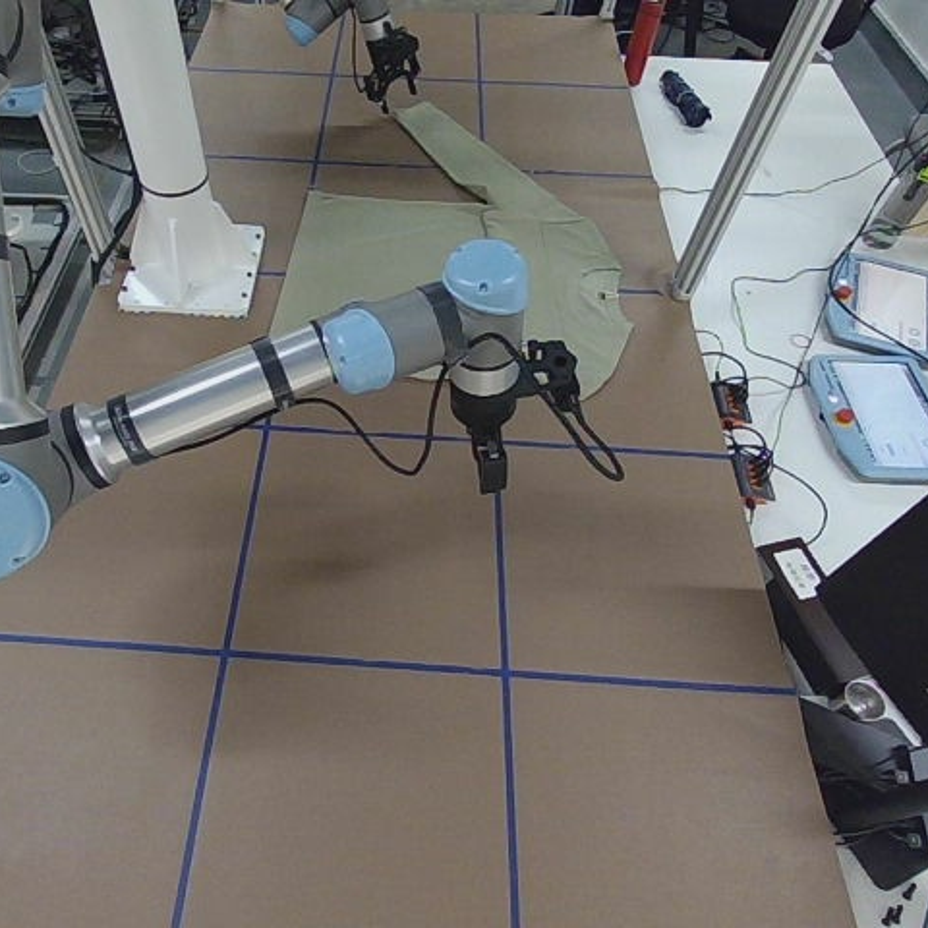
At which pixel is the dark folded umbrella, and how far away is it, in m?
(695, 113), 1.960 m
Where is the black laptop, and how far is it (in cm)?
(886, 650), 92.2 cm
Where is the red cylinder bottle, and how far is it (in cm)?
(644, 31), 199.0 cm
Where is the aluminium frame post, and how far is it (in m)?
(764, 134), 1.134 m
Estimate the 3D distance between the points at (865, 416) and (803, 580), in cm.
43.6
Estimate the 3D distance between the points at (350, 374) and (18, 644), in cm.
71.3
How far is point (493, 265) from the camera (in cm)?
63.7
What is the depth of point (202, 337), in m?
1.380
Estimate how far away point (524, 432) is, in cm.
125.2
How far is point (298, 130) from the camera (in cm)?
179.4
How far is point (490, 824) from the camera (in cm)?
89.7
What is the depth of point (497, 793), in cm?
91.6
